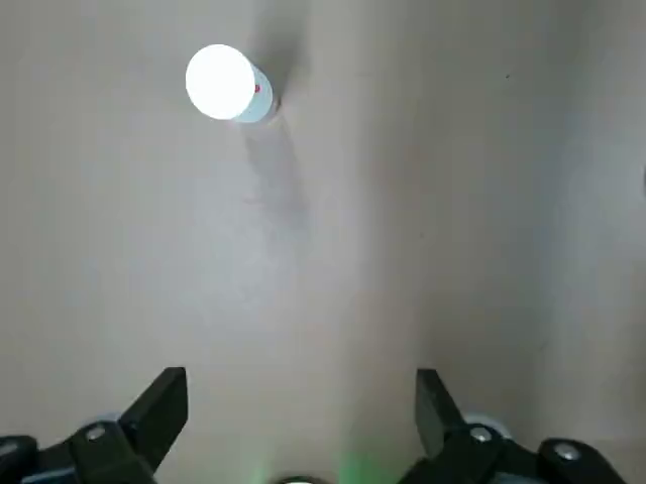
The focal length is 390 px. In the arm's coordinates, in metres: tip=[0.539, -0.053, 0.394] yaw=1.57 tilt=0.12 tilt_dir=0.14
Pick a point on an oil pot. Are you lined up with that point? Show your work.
Oil pot: pixel (223, 83)
Where the gripper would land: (318, 214)
Gap right in the picture ≈ -0.076 m
Gap up in the picture ≈ 0.143 m
Picture right, in the arm's axes = (cos(yaw), sin(yaw)) = (cos(1.57), sin(1.57)) = (0.001, 1.000)
Picture up, in the arm's axes = (-sin(yaw), cos(yaw)) = (-1.000, 0.001)
Move = gap right · picture right + gap up · picture up = -0.076 · (0.001, 1.000) + 0.143 · (-1.000, 0.001) = (-0.143, -0.076) m
Target = tip + move = (0.539, -0.053) + (-0.143, -0.076) = (0.396, -0.129) m
Length of the move = √((-0.143)² + (-0.076)²) = 0.162 m
Lined up (within 0.02 m)? 0.162 ≥ 0.02, so no
